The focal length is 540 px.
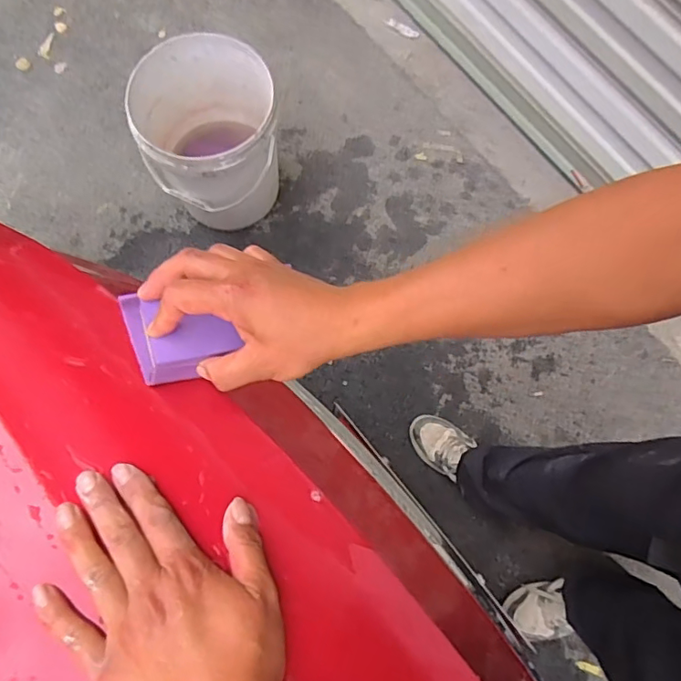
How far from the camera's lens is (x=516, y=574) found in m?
1.217

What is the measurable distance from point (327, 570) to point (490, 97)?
1562mm

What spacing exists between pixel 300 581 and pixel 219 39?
3.955 ft

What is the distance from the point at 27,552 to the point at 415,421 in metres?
0.988

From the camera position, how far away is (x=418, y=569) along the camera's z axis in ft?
1.720

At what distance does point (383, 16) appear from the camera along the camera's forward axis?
1.628 metres

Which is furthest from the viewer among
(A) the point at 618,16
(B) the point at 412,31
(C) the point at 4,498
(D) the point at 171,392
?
(B) the point at 412,31

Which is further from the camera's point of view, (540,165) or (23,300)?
(540,165)

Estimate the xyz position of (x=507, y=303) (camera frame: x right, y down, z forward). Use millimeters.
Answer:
(106, -24, 341)

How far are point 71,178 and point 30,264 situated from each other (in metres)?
1.238

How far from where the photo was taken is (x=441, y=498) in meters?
1.249

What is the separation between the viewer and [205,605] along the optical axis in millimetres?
305

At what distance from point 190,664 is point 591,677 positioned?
1.208m

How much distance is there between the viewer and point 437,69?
1592 millimetres

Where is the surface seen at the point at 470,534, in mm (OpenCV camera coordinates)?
(299, 445, 1230)

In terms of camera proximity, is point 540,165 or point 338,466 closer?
point 338,466

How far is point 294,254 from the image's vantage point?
1.433m

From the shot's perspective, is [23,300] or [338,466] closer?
[23,300]

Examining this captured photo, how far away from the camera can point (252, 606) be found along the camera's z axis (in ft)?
1.014

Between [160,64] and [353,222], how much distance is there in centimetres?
58.8

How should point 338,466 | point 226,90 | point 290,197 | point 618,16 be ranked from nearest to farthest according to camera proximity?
point 338,466 < point 618,16 < point 226,90 < point 290,197

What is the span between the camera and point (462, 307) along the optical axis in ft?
1.136

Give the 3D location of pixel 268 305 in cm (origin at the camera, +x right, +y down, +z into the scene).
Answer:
(-4.9, -2.4, 36.5)
